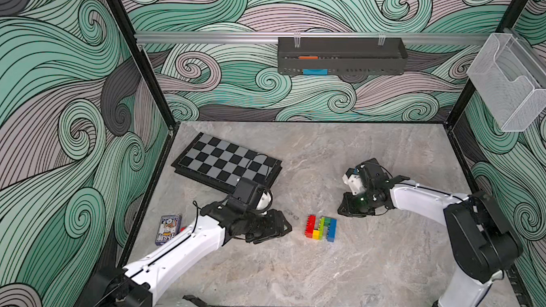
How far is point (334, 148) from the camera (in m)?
1.154
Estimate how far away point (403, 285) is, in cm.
82.8
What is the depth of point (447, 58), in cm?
105.1
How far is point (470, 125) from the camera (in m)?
1.151
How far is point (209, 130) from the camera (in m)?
1.220
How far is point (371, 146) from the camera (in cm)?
115.9
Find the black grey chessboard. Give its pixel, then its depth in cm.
(215, 161), 106.4 cm
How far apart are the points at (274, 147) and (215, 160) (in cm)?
22.8
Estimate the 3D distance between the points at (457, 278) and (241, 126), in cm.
91.7
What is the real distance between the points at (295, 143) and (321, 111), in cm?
18.7
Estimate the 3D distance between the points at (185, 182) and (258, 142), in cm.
30.7
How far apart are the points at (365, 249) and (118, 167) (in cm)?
80.6
